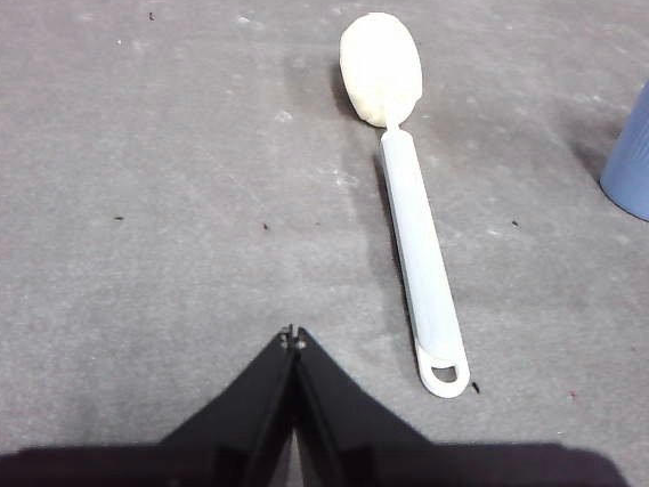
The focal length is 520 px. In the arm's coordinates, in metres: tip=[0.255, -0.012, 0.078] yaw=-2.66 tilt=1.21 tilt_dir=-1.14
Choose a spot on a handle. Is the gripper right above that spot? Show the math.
Handle: at (439, 346)
Spot straight below the gripper: (264, 472)
Error right in the image ~ 0.071 m
Error up in the image ~ 0.053 m
Image right, in the arm's axes = (cos(yaw), sin(yaw)) = (cos(-2.66), sin(-2.66)) = (-0.886, -0.463)
Image up, in the arm's axes = (-sin(yaw), cos(yaw)) = (0.463, -0.886)
Move = error right * image right + error up * image up = 0.071 * (-0.886, -0.463) + 0.053 * (0.463, -0.886) = (-0.038, -0.080) m
Target = tip + move = (0.255, -0.012) + (-0.038, -0.080) = (0.217, -0.092) m
Length of the move = sqrt((-0.038)**2 + (-0.080)**2) = 0.089 m
Lined up (within 0.02 m)? 0.089 >= 0.02, so no
